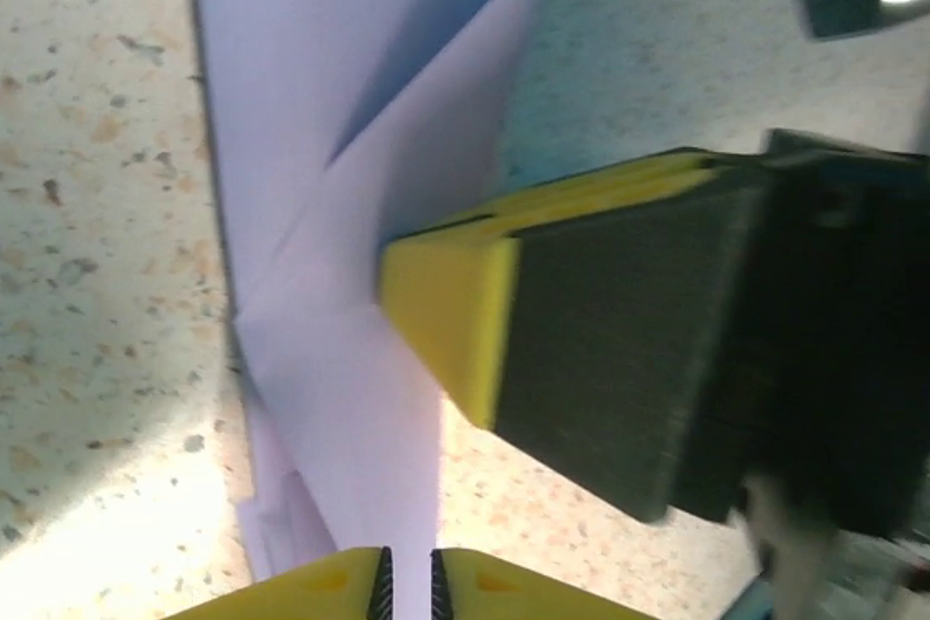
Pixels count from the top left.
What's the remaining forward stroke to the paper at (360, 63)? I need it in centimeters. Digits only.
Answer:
6.8
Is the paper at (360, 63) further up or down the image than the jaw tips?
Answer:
up
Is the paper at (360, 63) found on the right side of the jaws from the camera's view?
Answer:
no
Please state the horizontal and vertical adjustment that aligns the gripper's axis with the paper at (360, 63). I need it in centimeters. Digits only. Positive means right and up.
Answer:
-1.1, 6.5
